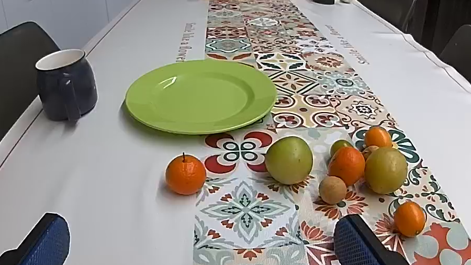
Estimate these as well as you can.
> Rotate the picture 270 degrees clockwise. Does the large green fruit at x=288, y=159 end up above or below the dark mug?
above
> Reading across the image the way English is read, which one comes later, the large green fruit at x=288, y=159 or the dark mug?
the large green fruit
